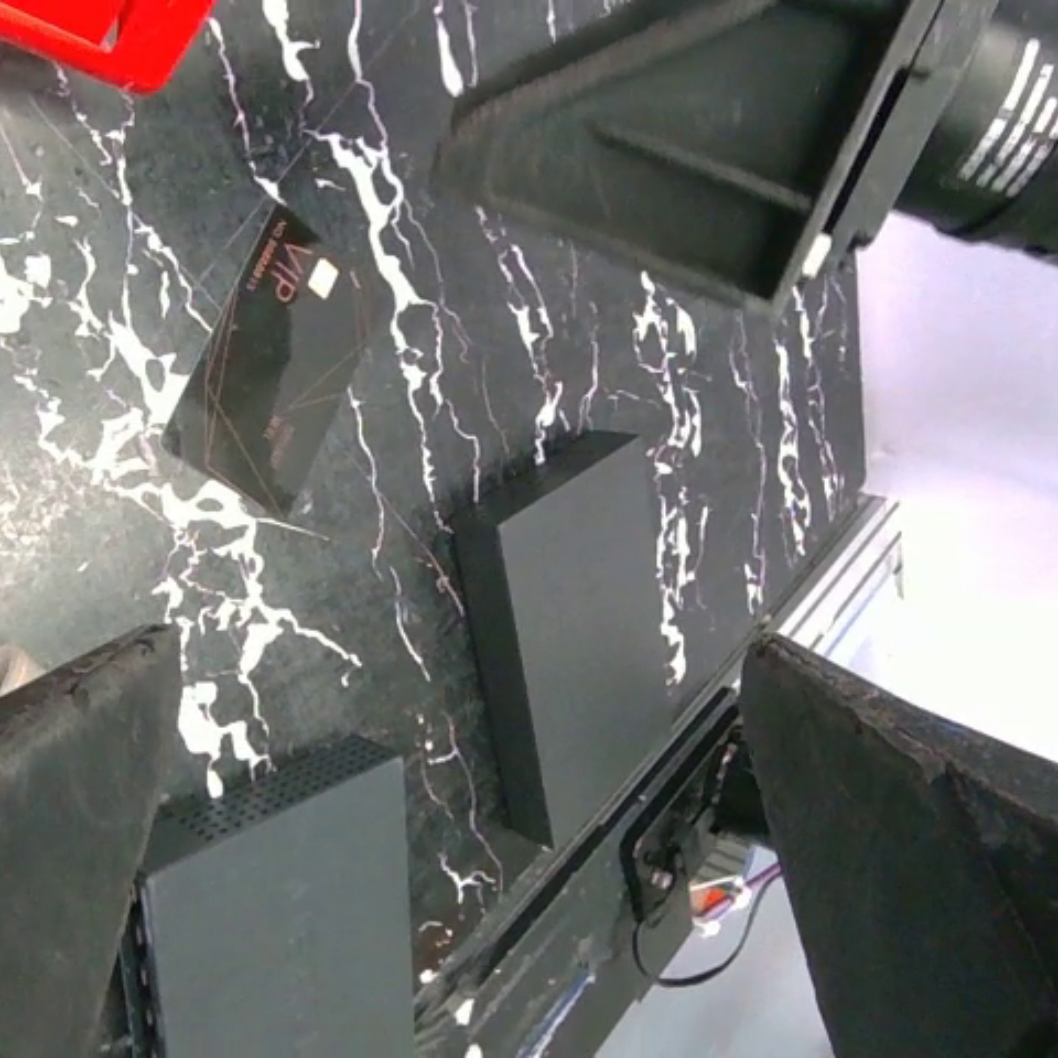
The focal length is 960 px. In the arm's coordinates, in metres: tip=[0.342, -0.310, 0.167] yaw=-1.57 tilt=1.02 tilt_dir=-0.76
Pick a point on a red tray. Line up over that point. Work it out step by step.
Red tray: pixel (142, 54)
Where the gripper would land: (24, 524)
Gap right in the picture: about 0.021 m
Gap up in the picture: about 0.112 m
Picture right, in the arm's axes = (cos(yaw), sin(yaw)) = (cos(-1.57), sin(-1.57)) = (0.001, -1.000)
Picture up, in the arm's axes = (-sin(yaw), cos(yaw)) = (1.000, 0.001)
Move = gap right * picture right + gap up * picture up = 0.021 * (0.001, -1.000) + 0.112 * (1.000, 0.001) = (0.112, -0.021) m
Target = tip + move = (0.342, -0.310) + (0.112, -0.021) = (0.454, -0.331) m
Distance to move = sqrt(0.112^2 + (-0.021)^2) = 0.114 m
Lined up already (within 0.02 m)? 0.114 >= 0.02, so no
